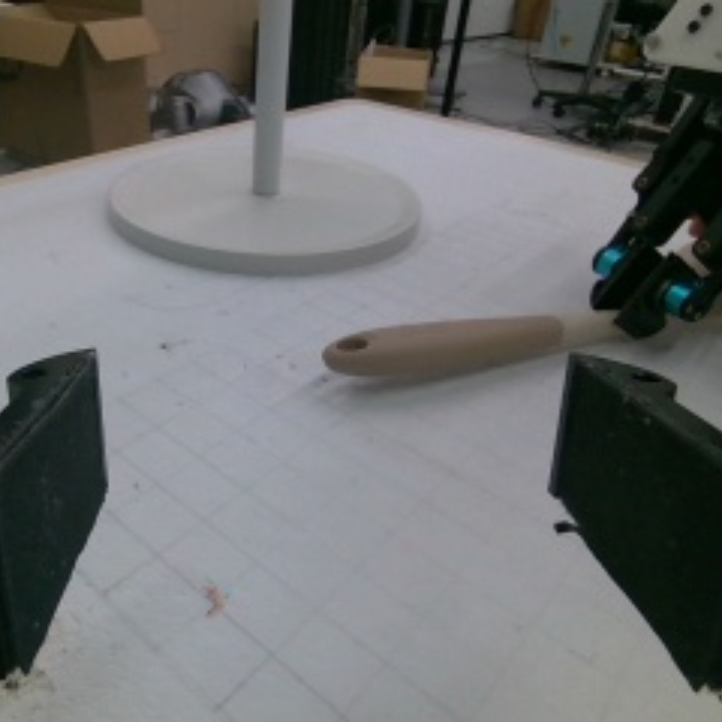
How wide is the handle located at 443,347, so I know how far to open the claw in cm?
2.1 cm
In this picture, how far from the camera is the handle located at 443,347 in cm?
27.5 cm
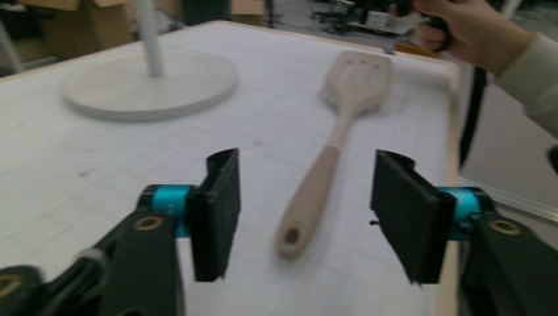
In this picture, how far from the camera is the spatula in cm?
34.8 cm
